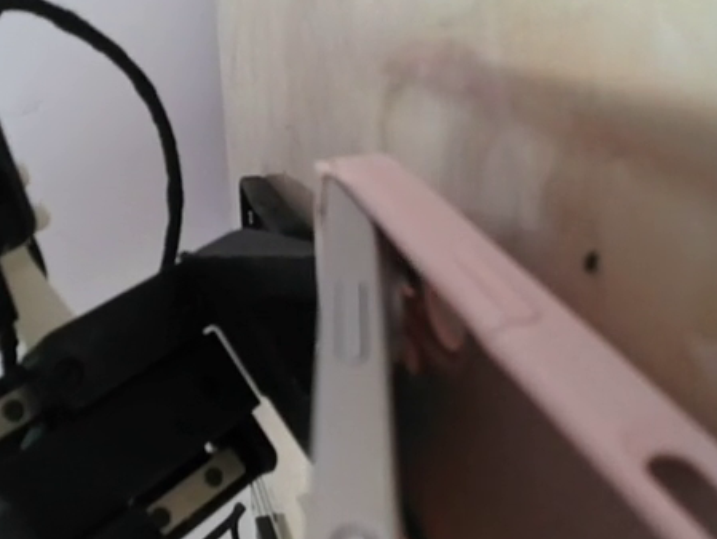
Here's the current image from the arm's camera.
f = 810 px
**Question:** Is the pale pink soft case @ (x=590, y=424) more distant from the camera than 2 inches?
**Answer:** yes

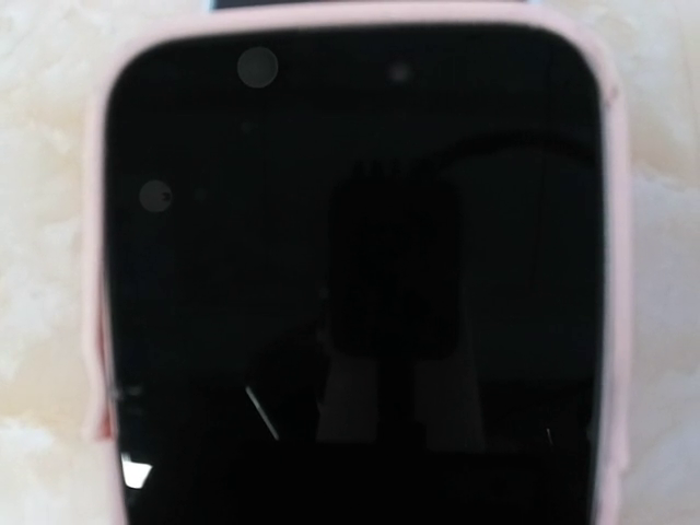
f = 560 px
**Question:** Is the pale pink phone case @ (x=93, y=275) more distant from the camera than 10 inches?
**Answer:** no

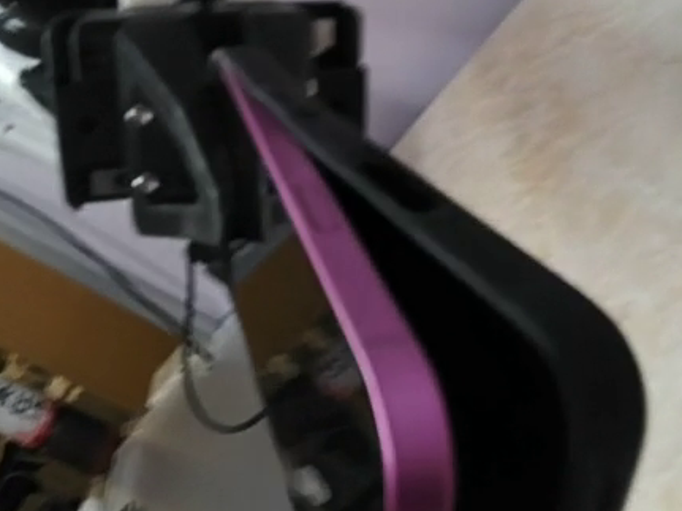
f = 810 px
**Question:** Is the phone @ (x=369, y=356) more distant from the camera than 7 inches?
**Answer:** no

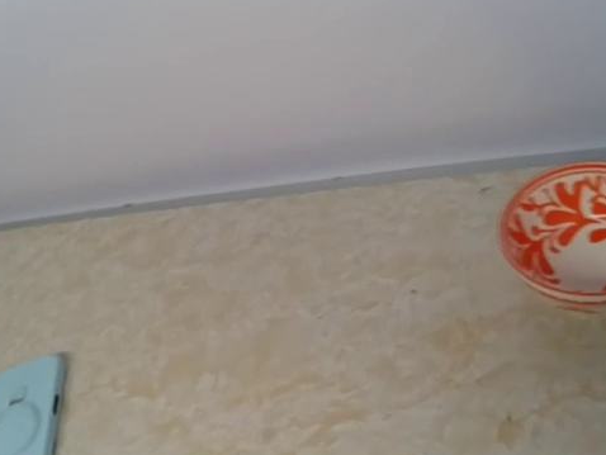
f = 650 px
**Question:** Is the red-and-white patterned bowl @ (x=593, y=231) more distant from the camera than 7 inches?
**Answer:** yes

